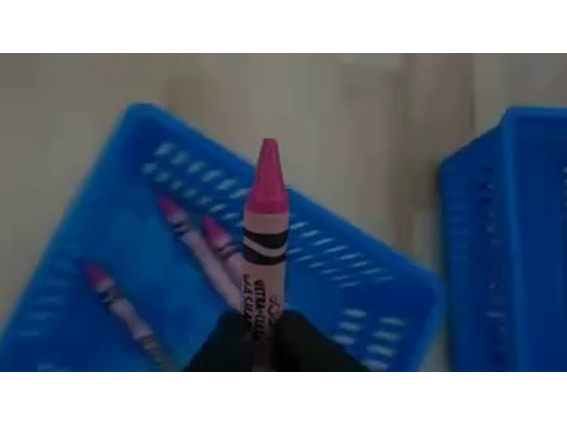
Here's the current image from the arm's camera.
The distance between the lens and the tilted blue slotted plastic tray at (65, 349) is 20cm.
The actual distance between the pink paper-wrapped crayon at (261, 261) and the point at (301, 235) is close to 13cm.
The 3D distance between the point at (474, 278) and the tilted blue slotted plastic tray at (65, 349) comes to 20cm.
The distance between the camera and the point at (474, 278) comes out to 28cm.
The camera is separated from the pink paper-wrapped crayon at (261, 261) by 9cm.
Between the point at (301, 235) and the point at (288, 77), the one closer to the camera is the point at (301, 235).
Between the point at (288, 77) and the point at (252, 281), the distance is 19cm.
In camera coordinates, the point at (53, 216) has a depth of 21cm.
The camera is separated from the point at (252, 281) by 10cm.
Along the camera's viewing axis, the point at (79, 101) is 22cm out.
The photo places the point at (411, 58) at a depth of 30cm.
